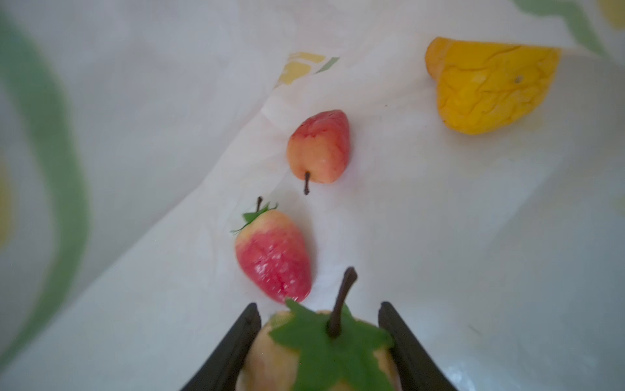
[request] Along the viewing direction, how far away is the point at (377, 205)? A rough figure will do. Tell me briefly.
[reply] Roughly 18cm.
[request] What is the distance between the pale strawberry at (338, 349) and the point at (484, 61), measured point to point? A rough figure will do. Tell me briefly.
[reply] Roughly 15cm in a straight line.
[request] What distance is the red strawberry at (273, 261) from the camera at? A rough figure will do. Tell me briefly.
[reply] Approximately 16cm.
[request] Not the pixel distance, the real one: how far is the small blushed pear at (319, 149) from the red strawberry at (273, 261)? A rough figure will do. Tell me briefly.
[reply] Roughly 9cm in a straight line.
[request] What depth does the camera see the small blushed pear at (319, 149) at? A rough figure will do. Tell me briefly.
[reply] Close to 17cm.
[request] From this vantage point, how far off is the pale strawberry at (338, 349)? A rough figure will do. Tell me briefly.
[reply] Maybe 7cm.
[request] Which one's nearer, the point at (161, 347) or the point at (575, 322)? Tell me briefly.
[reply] The point at (575, 322), I think.
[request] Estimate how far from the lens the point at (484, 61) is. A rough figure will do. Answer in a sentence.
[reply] The point at (484, 61) sits about 12cm away.
